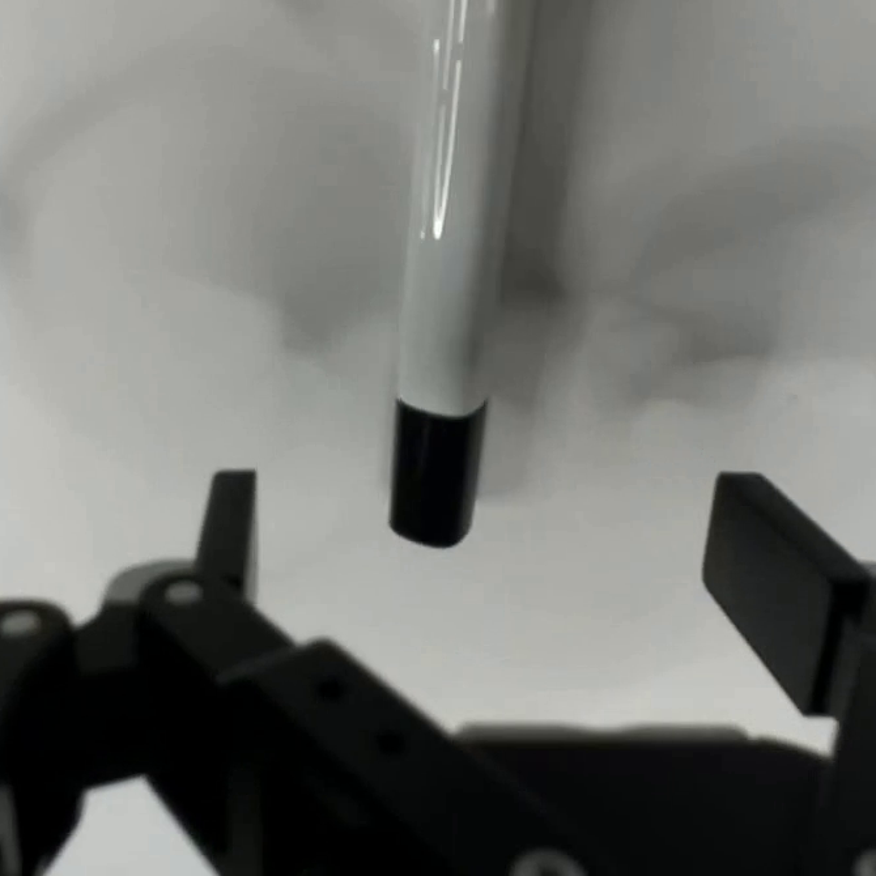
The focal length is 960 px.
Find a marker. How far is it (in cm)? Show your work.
Location: (479, 43)
Edge pixels: (407, 232), (502, 242)
Apparent span = √((502 - 407)² + (242 - 232)²) = 96 px
True span ≈ 1.8 cm
Depth = focal length × true span / apparent span = 960 × 1.8 / 96 = 18.0 cm
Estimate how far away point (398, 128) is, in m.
0.178
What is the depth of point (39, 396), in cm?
22.7
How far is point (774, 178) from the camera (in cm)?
17.0
